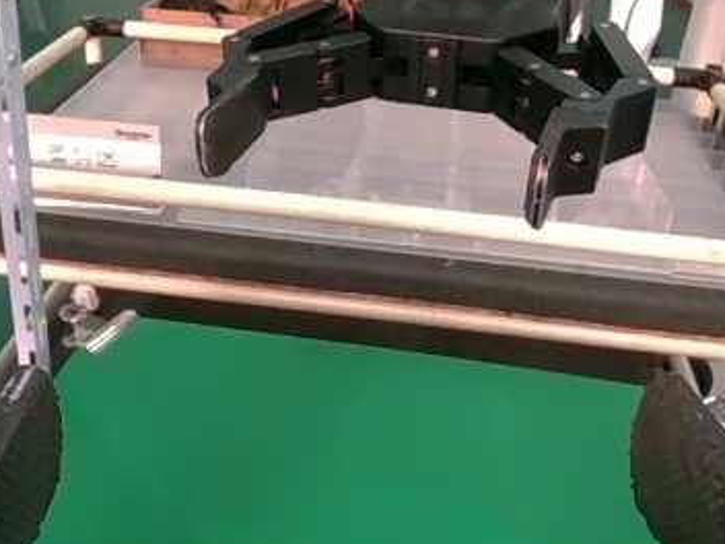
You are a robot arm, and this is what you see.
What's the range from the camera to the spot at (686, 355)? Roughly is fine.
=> Somewhere near 1.04 m.
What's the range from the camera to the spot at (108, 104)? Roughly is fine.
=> Somewhere near 1.35 m.
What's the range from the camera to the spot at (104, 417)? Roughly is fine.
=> Somewhere near 0.71 m.
